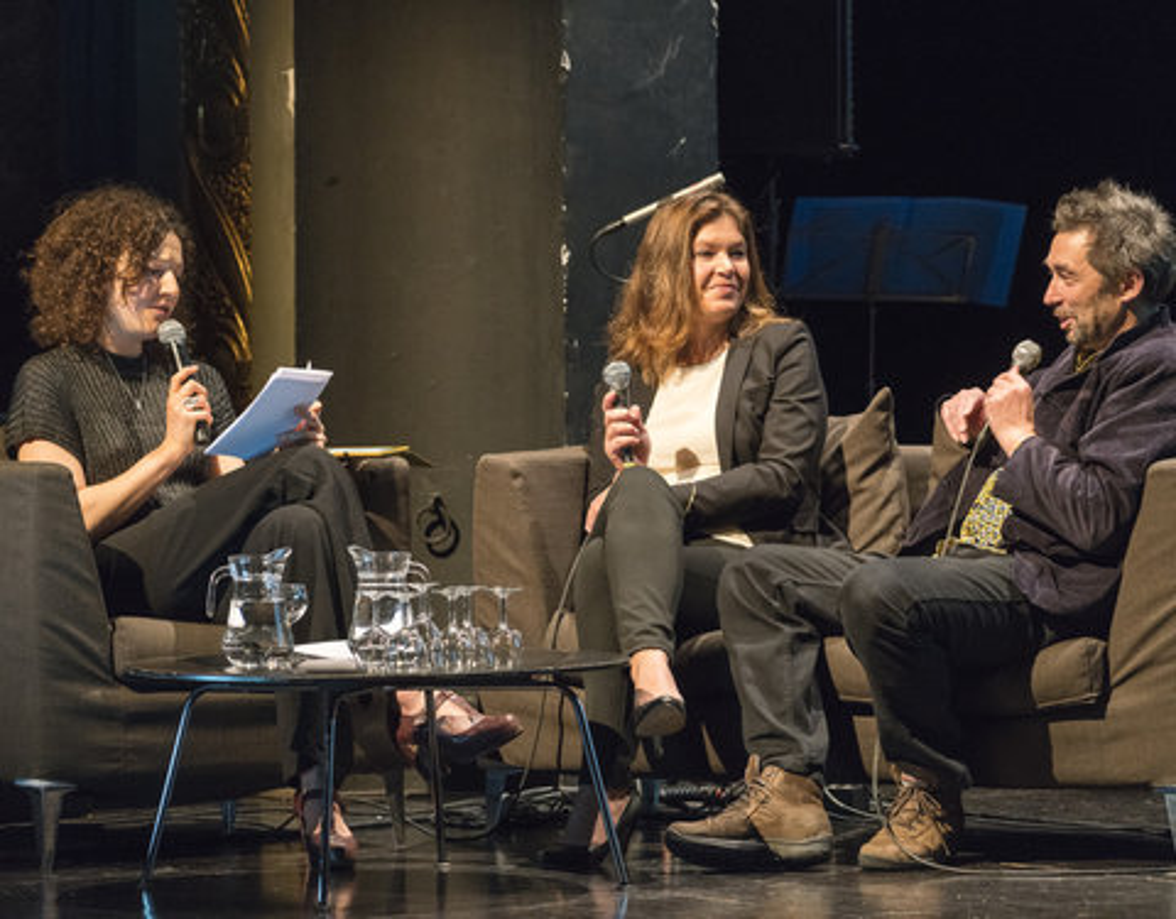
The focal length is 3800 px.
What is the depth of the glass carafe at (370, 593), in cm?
571.8
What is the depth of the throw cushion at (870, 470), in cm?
751.6
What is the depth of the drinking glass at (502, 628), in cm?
575.0
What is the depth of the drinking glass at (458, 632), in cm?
572.5
